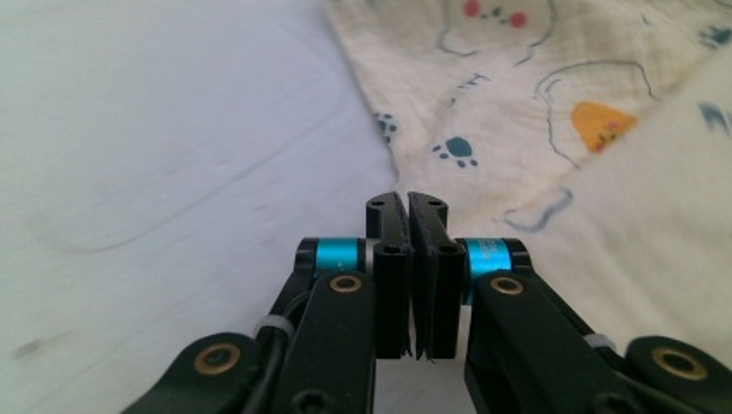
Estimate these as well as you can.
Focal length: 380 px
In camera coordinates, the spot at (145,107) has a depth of 17.3 cm.
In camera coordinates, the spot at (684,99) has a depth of 18.6 cm.
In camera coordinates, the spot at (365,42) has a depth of 20.3 cm.
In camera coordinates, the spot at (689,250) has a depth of 13.3 cm.
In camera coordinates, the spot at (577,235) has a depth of 13.8 cm.
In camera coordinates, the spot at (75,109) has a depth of 17.1 cm.
